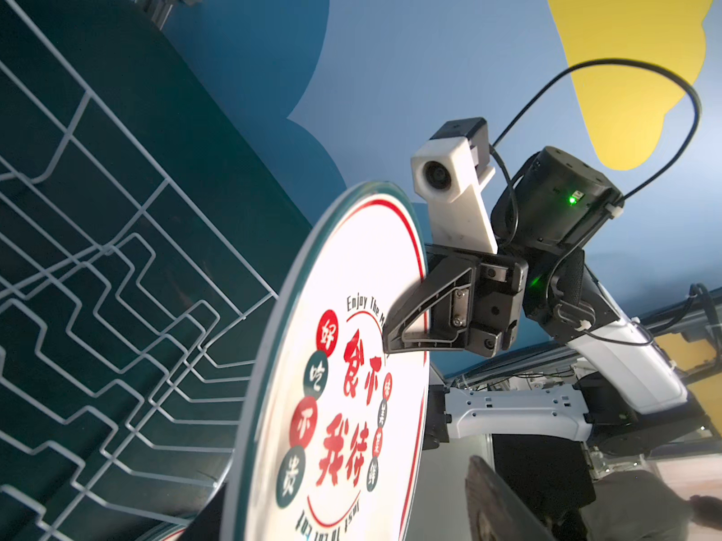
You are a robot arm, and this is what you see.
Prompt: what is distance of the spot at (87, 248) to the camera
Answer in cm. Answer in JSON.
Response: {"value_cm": 31.3}

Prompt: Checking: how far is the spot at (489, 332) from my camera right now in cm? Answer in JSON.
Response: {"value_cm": 21.4}

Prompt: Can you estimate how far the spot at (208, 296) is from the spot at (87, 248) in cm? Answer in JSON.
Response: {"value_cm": 12.9}

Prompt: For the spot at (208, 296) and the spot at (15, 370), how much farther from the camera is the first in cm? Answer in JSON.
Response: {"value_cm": 16.5}

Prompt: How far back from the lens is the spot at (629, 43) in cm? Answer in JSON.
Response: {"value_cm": 47.0}

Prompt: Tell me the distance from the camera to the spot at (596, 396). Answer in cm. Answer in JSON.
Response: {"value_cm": 43.0}

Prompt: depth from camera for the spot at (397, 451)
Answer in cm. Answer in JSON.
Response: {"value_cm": 19.9}

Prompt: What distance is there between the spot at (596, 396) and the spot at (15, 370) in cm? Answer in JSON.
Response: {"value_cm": 66.0}

